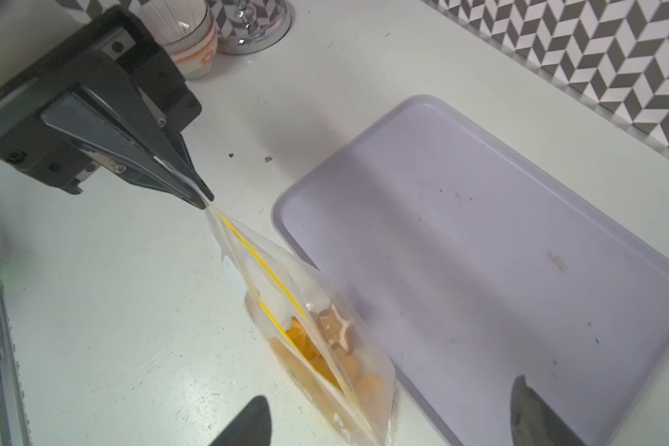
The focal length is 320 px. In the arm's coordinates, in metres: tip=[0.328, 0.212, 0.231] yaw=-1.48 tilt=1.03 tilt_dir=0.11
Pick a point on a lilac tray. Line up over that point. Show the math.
Lilac tray: at (496, 282)
Spot straight below the gripper: (372, 431)
Error right in the picture: about 0.131 m
Error up in the picture: about 0.125 m
Picture right, in the arm's axes = (cos(yaw), sin(yaw)) = (cos(-1.48), sin(-1.48)) = (0.091, -0.996)
Picture up, in the arm's axes = (-sin(yaw), cos(yaw)) = (0.996, 0.091)
Move = error right * picture right + error up * picture up = 0.131 * (0.091, -0.996) + 0.125 * (0.996, 0.091) = (0.136, -0.119) m
Target = tip + move = (0.328, 0.212) + (0.136, -0.119) = (0.464, 0.093) m
Distance to move = sqrt(0.136^2 + (-0.119)^2) = 0.181 m
Already lined up (within 0.02 m)? 0.181 >= 0.02, so no
